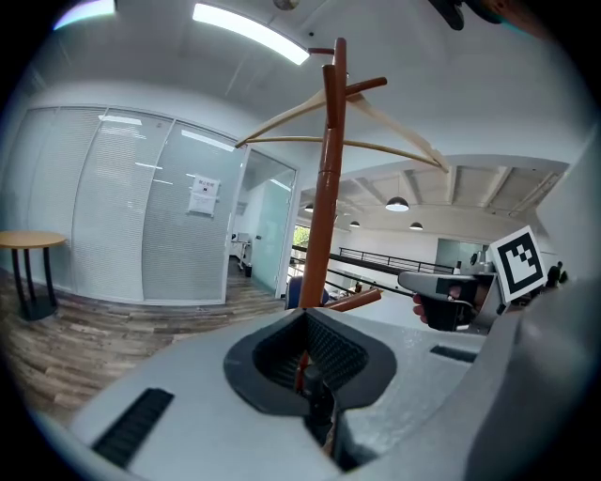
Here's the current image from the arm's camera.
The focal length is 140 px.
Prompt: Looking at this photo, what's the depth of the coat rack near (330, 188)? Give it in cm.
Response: ~18.3 cm.

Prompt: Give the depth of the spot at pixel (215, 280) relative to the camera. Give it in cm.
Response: ~178.0 cm.

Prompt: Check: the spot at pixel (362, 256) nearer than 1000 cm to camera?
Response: Yes.

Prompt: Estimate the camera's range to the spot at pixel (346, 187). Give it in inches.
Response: ~212.7 in.

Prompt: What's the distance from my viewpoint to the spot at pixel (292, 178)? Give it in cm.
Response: ~246.2 cm.

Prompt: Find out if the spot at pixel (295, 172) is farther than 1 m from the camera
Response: Yes.

